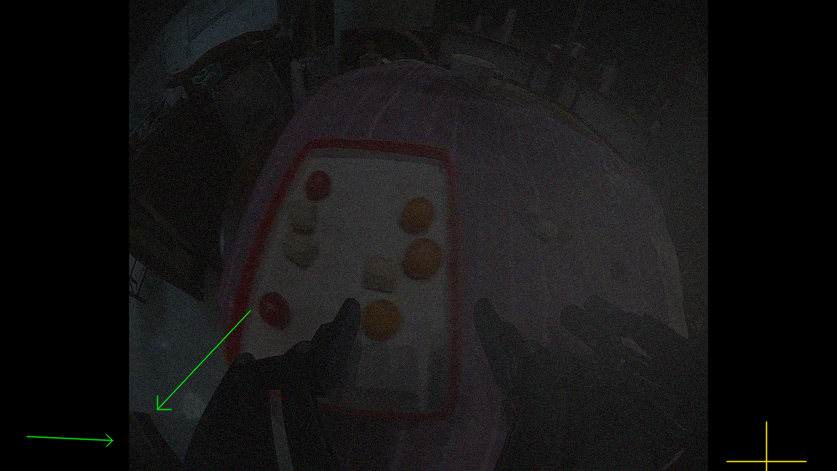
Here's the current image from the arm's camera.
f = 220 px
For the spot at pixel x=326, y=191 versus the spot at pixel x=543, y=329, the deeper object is the spot at pixel x=326, y=191.
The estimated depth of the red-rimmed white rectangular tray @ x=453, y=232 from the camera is 0.222 m.
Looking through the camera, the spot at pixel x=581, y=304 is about 0.211 m away.
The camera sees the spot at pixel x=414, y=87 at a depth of 0.366 m.
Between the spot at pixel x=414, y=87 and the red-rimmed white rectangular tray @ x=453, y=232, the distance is 0.336 m.
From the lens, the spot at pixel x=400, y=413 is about 0.133 m away.
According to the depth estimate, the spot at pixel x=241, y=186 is 0.286 m from the camera.
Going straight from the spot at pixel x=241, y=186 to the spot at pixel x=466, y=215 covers 0.369 m.
